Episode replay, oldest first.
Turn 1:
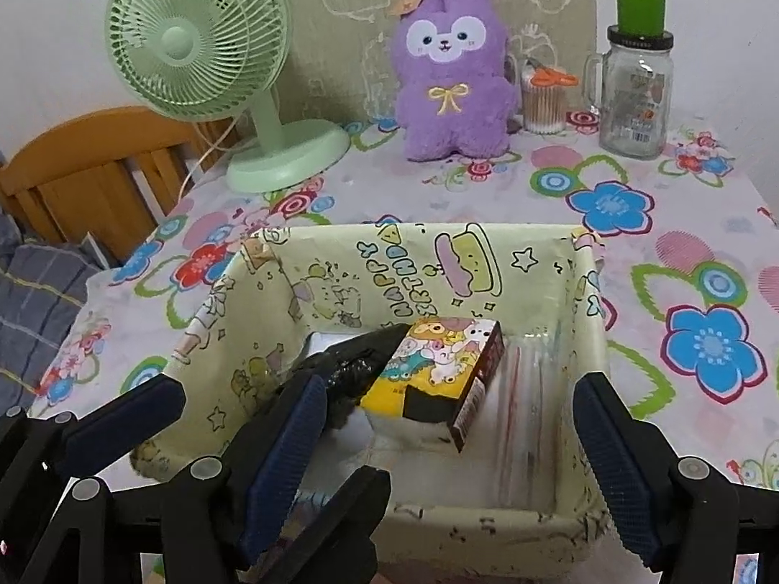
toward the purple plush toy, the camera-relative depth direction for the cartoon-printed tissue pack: farther
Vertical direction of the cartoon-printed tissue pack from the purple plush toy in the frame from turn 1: down
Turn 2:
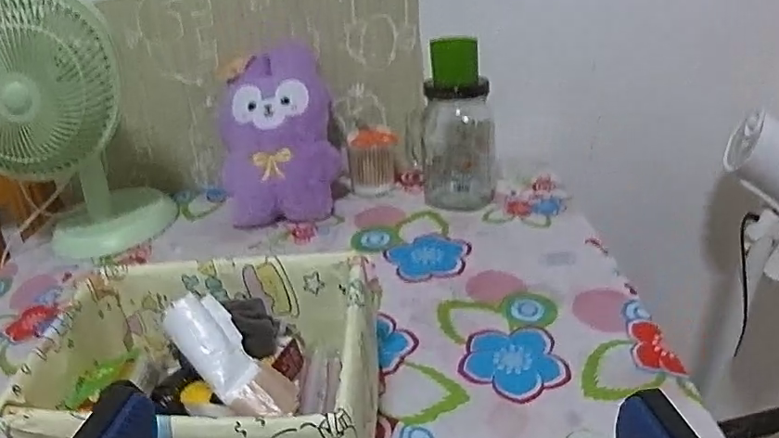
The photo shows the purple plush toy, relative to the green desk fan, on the right.
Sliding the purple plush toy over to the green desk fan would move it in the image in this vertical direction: up.
